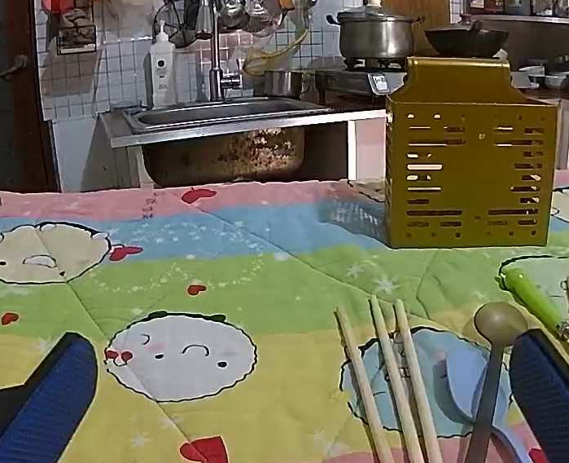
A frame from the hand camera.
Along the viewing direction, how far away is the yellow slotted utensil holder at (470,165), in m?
Around 0.412 metres.
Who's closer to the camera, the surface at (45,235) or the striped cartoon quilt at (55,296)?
The striped cartoon quilt at (55,296).
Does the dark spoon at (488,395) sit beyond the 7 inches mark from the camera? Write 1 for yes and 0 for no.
1
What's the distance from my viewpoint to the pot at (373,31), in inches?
Around 57.6 inches.
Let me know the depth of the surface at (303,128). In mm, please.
Around 1370 millimetres.
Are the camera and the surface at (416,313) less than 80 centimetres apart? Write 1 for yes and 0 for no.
1
